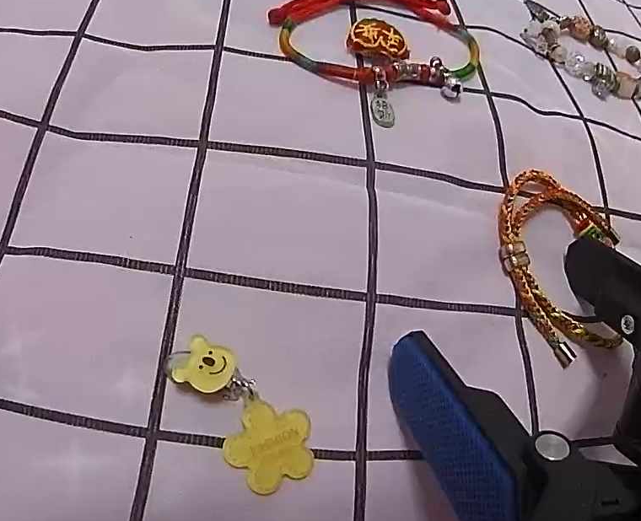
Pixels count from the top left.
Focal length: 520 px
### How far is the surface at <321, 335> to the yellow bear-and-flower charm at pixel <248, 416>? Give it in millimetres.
25 mm

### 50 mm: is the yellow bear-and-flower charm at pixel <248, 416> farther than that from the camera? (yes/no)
yes

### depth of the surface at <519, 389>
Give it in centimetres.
12.4 cm

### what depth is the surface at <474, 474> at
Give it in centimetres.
8.3 cm

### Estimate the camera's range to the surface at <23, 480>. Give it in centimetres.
8.7 cm

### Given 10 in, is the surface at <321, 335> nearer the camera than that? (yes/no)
yes

